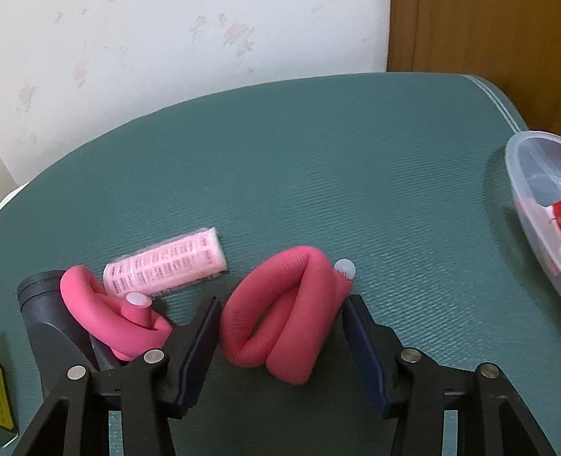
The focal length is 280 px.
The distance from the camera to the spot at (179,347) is 81 millimeters.
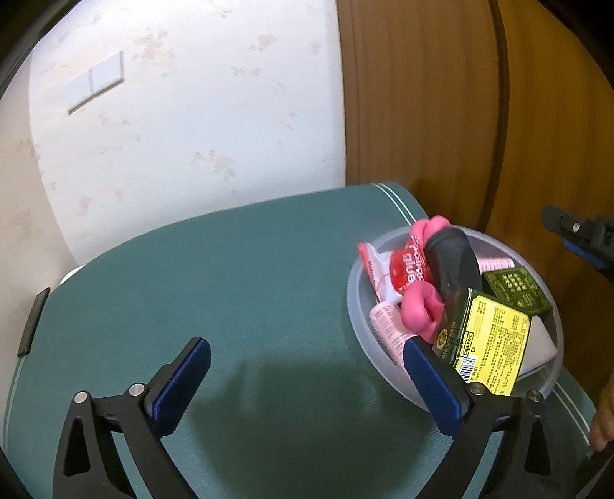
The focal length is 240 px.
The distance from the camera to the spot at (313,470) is 120 millimeters.
